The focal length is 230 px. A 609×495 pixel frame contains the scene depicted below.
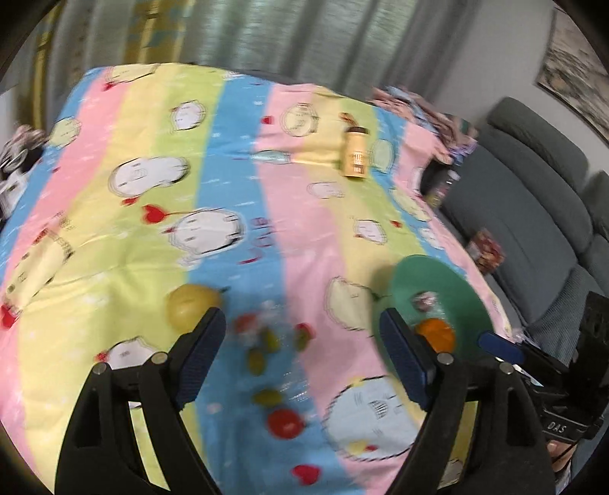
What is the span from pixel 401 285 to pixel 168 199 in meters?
0.395

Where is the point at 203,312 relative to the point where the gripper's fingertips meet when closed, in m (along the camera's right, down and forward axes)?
(-0.093, 0.023, 0.064)

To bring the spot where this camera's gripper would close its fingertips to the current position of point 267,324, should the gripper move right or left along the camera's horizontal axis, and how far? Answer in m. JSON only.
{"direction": "left", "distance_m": 0.042}

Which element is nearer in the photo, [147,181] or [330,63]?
[147,181]

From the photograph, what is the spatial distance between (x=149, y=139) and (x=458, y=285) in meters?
0.694

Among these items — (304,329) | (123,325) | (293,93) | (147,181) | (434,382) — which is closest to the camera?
(434,382)

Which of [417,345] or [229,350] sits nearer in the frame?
[417,345]

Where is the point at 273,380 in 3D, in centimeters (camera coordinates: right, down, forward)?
(-3.3, 13.5, 21.2)

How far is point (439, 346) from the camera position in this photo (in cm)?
24.4

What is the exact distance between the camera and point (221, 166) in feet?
1.484

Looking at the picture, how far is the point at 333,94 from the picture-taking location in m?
0.537

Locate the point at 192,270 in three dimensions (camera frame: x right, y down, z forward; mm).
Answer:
(-130, 24, 245)

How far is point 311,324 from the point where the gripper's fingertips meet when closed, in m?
0.150

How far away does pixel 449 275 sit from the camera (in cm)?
32.8

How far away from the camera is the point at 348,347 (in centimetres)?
24.5

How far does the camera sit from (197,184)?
386mm

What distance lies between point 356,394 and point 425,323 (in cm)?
13.5

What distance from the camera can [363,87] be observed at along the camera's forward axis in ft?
3.166

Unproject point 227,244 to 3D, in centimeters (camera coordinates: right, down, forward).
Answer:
(-10.2, -0.6, 29.3)

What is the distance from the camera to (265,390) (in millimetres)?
196

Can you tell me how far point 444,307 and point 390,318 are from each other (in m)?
0.313

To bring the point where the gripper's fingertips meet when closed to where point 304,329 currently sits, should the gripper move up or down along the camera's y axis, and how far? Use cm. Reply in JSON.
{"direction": "down", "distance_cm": 5.9}

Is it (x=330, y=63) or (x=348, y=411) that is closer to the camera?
(x=348, y=411)

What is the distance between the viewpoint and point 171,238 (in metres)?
0.273

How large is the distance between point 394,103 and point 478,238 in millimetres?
548

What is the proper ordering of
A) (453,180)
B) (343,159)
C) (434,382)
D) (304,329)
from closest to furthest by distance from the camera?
(434,382)
(304,329)
(343,159)
(453,180)

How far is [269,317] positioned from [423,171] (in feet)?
2.739
